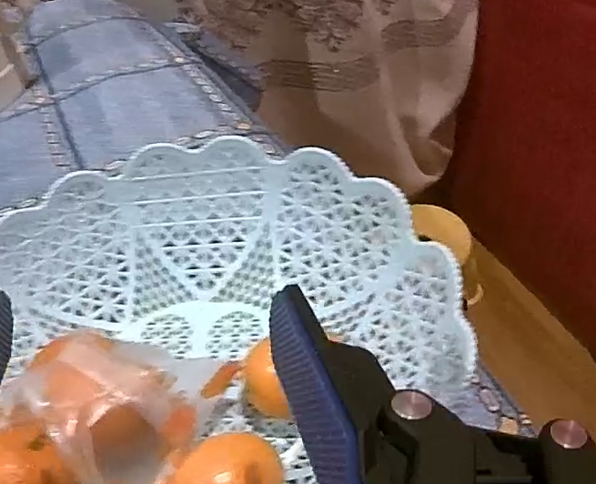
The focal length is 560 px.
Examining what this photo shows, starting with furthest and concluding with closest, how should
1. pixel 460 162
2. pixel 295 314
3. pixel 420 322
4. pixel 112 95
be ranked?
pixel 460 162
pixel 112 95
pixel 420 322
pixel 295 314

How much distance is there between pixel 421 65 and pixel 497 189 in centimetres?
31.6

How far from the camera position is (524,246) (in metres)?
1.07

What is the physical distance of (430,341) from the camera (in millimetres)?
203

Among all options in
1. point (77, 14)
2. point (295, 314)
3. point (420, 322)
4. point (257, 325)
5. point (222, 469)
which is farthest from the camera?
point (77, 14)

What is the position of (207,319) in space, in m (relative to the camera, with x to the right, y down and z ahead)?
(-0.041, 0.037, 0.261)

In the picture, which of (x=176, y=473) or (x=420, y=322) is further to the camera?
(x=420, y=322)

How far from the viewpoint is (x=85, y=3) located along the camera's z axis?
0.55 meters

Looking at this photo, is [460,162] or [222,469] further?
[460,162]

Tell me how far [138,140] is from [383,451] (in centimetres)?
32.5

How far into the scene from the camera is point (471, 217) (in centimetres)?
119.1

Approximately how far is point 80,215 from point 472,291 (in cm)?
97.2

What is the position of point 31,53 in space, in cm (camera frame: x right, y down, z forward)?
(-25.4, -18.2, 47.5)

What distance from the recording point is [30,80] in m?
0.45

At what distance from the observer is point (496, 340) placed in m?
1.05

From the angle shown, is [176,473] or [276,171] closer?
[176,473]

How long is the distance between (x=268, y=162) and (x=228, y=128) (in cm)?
12.2

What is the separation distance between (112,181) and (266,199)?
0.08m

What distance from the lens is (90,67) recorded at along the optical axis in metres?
0.44

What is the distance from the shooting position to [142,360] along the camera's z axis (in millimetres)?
197

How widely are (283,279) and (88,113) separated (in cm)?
22.6

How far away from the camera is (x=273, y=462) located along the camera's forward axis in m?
0.18

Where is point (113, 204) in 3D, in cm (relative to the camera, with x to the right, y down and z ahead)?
(-9.1, -1.8, 26.5)
